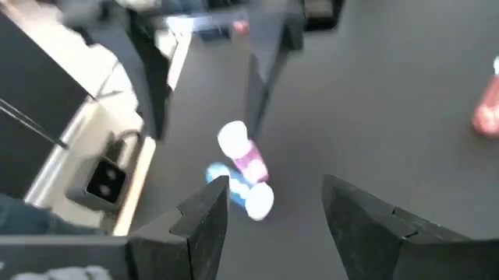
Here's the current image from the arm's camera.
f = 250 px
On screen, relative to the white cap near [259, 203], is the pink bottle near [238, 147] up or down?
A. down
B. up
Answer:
B
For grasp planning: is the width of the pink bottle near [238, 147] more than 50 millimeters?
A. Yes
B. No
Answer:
B
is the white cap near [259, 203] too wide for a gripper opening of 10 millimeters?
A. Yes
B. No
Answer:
A
